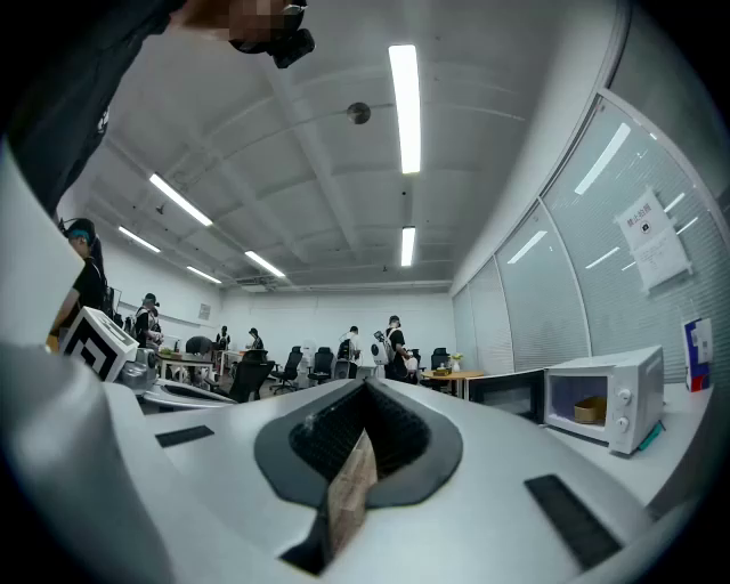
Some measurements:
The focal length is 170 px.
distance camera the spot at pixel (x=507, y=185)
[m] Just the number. 1.494
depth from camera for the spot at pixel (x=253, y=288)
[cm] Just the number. 480.7
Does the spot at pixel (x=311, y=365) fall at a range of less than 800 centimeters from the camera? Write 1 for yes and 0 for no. 1
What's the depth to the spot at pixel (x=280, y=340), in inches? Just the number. 178.2
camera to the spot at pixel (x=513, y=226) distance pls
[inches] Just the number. 59.3
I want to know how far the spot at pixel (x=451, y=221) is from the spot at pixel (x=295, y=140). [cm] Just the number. 301.5
